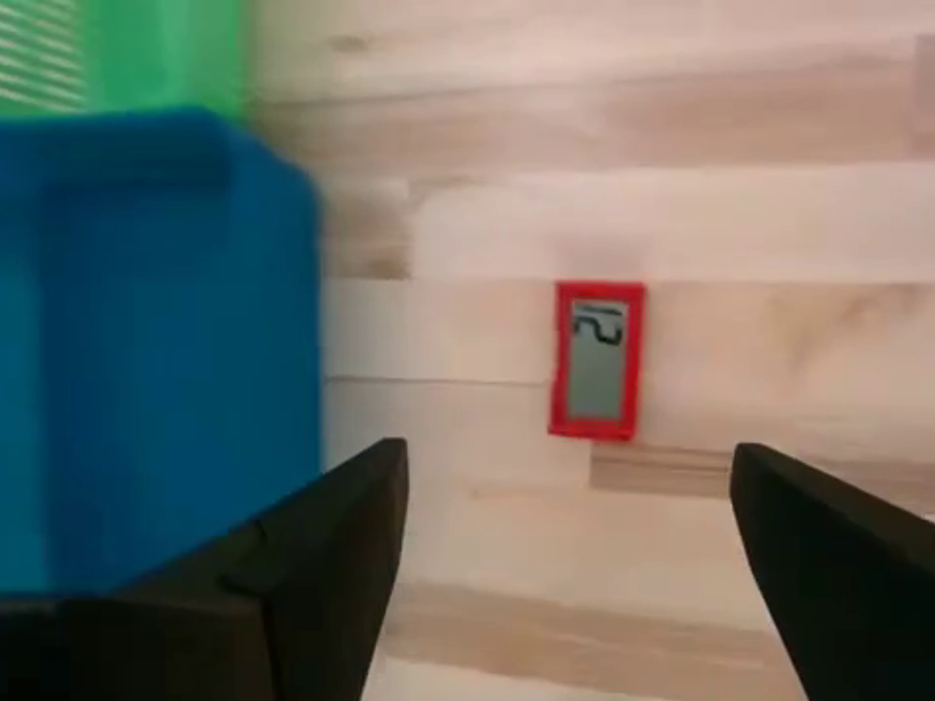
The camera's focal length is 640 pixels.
Prompt: Left of the end effector or right of it, where's the green tray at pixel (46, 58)?
[1] right
[2] left
Response: 2

Prompt: Distance the end effector must still advance to draw level with the green tray?
[1] 1.1 inches
[2] 4.4 inches
[3] 2.2 inches
[4] 8.8 inches
Response: 4

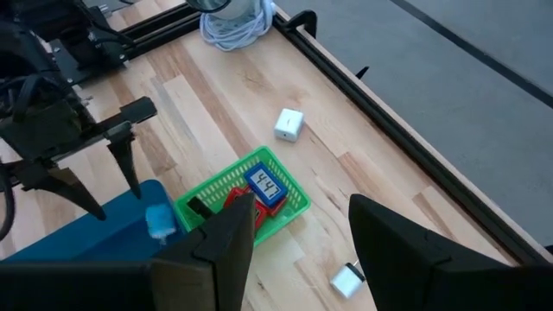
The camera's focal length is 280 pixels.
Prompt: Left of the end effector or right of it, where's the small green tray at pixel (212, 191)?
[1] left
[2] right
Response: 1

Prompt: Distance the end effector must still advance to draw level with the white block at pixel (289, 125)?
[1] 5.2 inches
[2] 3.2 inches
[3] 13.9 inches
[4] 8.5 inches
Response: 3

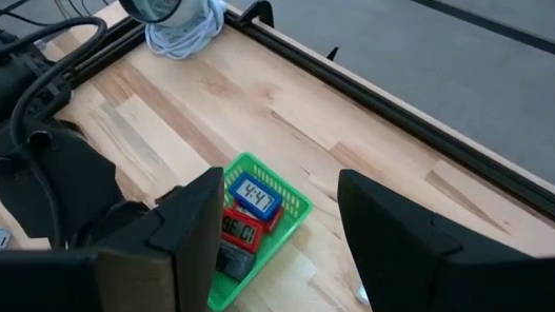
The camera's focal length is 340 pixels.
Prompt: Left of the end effector or right of it, where's the green tray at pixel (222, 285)?
[1] left
[2] right
Response: 1

Prompt: Distance the end effector must still advance to draw level with the blue clock?
[1] 17.4 inches
[2] 10.9 inches
[3] 27.7 inches
[4] 44.0 inches
Response: 2

